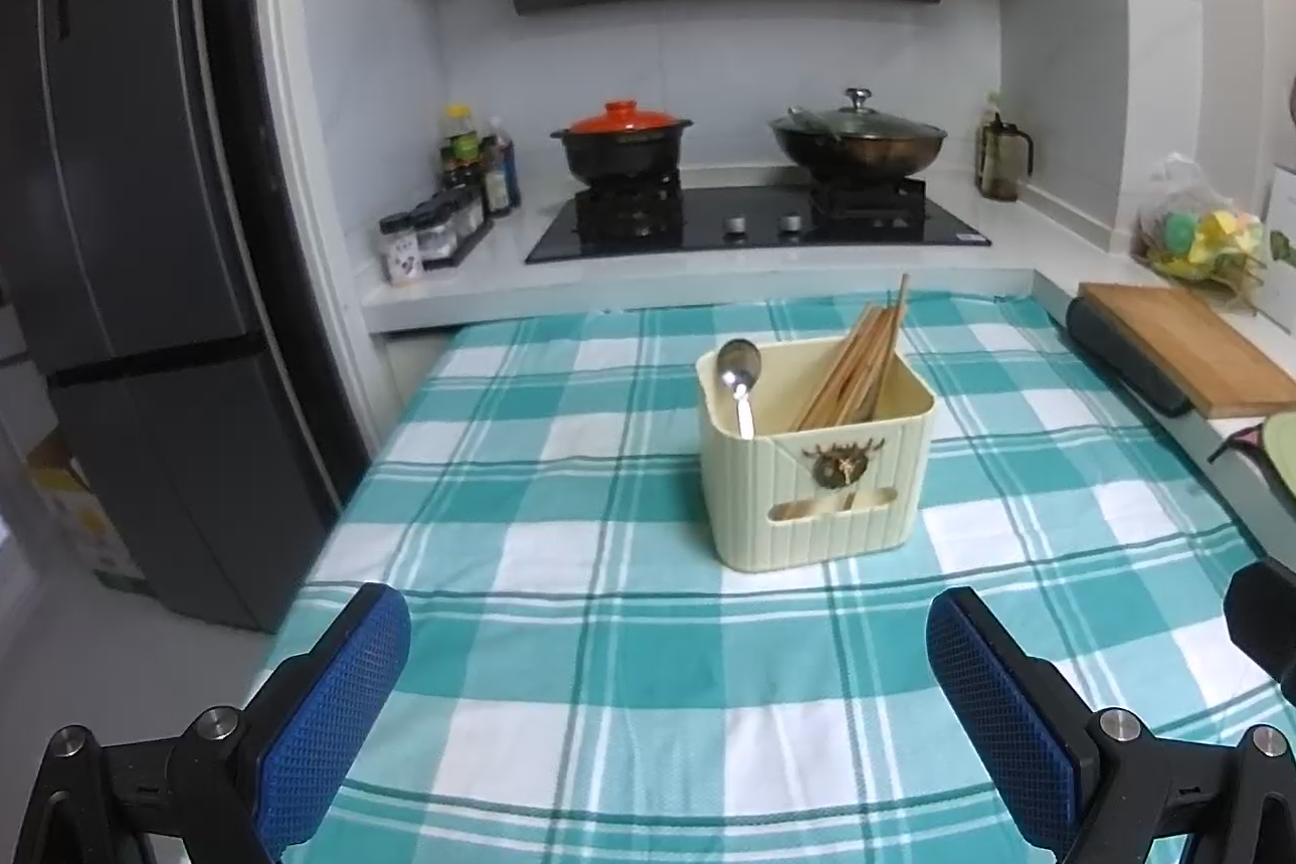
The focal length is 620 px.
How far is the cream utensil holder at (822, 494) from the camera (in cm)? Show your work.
Physical size ~ 15.8 cm
Opposite edges: (702, 464), (929, 441)
Size in pixels = sqrt((929 - 702)**2 + (464 - 441)**2) = 228 px
Depth = focal length * physical size / size in pixels = 620 * 15.8 / 228 = 43.0 cm
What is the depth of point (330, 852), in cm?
26.1
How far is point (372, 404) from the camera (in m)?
0.889
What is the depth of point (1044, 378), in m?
0.637
